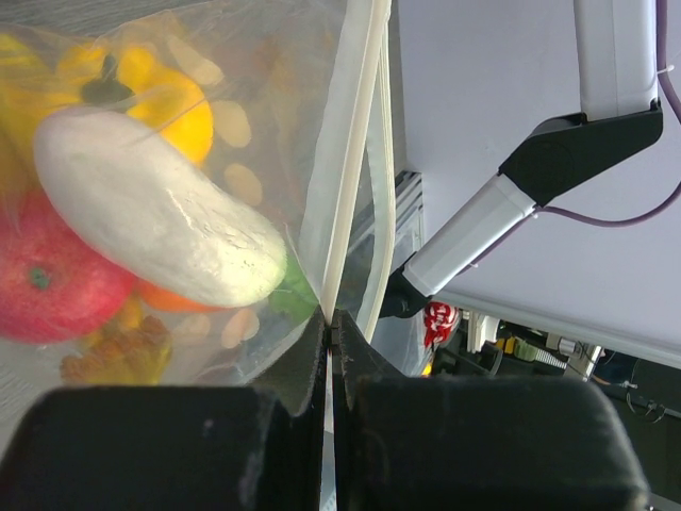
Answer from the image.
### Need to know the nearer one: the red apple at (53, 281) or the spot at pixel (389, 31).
The red apple at (53, 281) is closer to the camera.

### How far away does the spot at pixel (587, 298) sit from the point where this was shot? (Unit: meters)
Around 0.804 m.

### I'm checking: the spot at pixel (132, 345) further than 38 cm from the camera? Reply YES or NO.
NO.

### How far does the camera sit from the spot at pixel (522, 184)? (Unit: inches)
The depth is 16.6 in.

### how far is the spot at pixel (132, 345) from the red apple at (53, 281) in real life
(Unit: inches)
They're about 1.7 in apart.

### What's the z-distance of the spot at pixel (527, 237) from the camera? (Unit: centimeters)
That's 79.5 cm.

